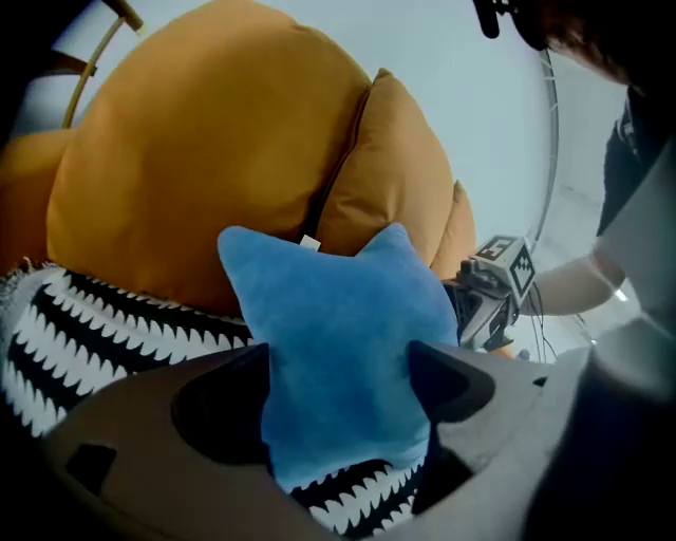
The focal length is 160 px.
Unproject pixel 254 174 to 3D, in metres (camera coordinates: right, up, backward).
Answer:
(-0.092, 0.097, -0.141)

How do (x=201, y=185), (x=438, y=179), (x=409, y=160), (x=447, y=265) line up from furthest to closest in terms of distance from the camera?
(x=447, y=265)
(x=438, y=179)
(x=409, y=160)
(x=201, y=185)

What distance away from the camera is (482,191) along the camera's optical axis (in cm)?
60.6

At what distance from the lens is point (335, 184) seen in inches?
7.71

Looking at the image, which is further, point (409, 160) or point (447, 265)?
point (447, 265)

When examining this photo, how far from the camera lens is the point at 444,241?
16.31 inches

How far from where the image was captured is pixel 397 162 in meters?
0.209

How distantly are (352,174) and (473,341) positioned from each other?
0.247 meters

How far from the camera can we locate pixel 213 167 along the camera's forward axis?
0.116 m

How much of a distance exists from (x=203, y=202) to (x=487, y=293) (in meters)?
0.340

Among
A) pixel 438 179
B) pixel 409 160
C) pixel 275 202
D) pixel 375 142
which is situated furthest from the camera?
pixel 438 179

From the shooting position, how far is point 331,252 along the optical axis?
0.694ft

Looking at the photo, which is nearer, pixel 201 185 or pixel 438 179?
pixel 201 185

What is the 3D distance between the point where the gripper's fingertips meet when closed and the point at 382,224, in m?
0.167

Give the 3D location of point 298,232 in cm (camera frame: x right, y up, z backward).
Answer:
(-5.6, 4.4, -19.8)

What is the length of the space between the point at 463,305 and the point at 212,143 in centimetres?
36.9

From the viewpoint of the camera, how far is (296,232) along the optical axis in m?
0.197

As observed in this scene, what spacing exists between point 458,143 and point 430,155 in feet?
1.177

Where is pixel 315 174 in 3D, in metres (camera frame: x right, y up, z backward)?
(-0.034, 0.117, -0.183)

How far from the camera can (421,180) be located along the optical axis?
0.253 metres

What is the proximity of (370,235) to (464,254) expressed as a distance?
1.604 feet

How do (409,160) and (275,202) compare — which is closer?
(275,202)

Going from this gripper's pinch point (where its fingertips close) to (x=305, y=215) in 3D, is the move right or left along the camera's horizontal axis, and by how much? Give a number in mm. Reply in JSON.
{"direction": "left", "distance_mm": 54}

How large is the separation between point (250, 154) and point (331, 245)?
14.2 centimetres

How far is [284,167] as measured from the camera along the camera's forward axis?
15.8 cm

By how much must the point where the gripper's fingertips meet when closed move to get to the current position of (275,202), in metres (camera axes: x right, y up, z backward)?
(-0.084, 0.128, -0.057)
